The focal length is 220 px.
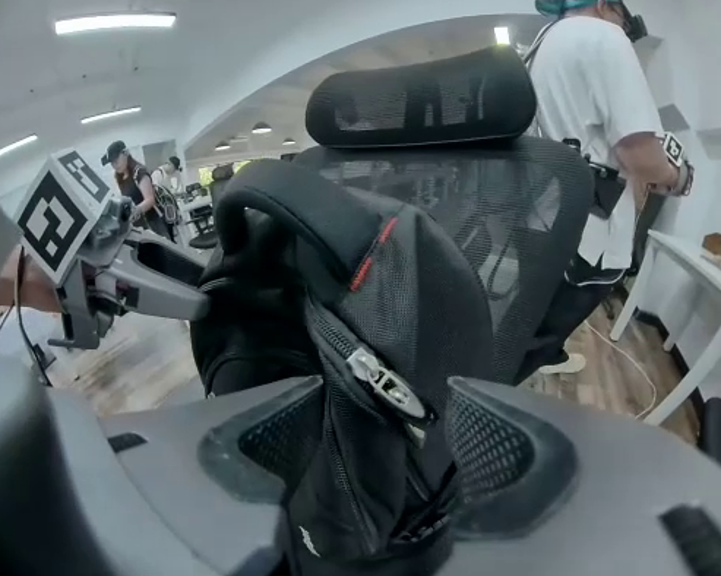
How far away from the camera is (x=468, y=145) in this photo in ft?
0.836

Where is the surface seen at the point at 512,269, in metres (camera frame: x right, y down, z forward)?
(0.202, -0.022, 0.253)

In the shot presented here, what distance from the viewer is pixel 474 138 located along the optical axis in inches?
9.49

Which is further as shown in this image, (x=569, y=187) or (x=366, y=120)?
(x=366, y=120)

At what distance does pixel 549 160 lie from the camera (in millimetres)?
201

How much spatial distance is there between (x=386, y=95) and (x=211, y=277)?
35.9 centimetres

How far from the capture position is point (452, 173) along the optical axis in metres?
0.276

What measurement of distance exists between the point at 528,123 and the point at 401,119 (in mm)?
187

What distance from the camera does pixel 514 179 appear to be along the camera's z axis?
0.232 m

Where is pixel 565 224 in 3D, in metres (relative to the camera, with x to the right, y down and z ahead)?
(0.261, -0.079, 0.207)

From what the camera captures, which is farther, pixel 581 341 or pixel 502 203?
pixel 581 341

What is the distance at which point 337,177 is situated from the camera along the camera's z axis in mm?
379

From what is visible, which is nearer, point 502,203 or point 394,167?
point 502,203

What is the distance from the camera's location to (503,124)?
20.4 cm

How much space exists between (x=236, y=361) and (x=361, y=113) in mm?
395

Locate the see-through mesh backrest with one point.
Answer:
[553, 243]

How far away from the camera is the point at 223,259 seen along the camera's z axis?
0.601 ft

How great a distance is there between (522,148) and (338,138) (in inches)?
11.70
